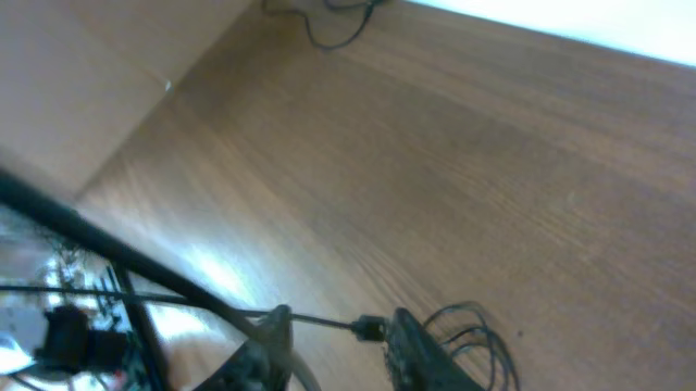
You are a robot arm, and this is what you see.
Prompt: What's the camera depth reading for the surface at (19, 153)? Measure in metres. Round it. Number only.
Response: 0.79

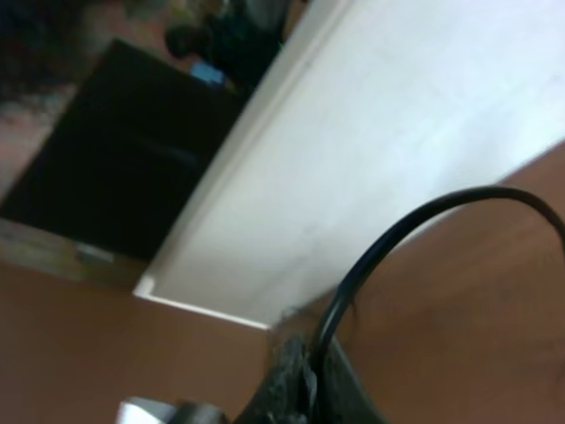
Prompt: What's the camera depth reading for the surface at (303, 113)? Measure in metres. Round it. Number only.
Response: 0.52

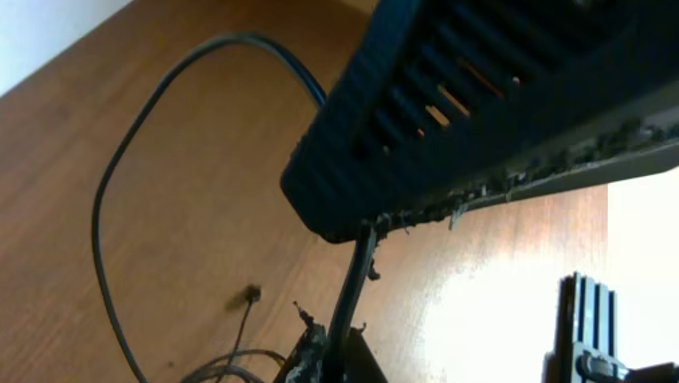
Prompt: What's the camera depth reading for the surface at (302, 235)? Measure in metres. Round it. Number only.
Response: 0.52

